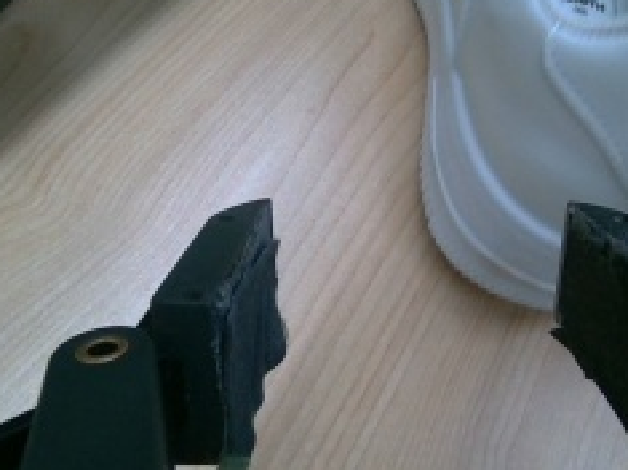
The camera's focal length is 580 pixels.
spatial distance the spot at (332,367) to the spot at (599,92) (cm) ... 11
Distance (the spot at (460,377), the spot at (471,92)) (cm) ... 9
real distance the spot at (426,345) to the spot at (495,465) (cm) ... 4
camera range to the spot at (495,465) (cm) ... 17
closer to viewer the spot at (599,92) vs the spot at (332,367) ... spot at (599,92)
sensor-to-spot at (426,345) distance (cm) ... 19
